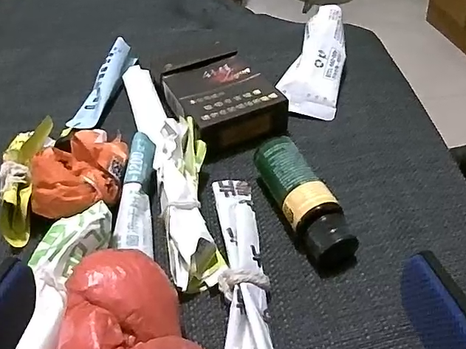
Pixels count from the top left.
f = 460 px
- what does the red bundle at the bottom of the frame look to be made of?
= It looks like thin, crinkled plastic.
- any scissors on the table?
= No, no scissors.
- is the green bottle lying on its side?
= Yes, it's lying on its side on the dark cloth.
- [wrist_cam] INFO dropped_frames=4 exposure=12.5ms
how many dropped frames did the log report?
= The log reported 4 dropped frames.
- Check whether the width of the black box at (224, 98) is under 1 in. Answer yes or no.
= No.
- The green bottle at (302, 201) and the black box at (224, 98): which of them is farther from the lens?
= black box
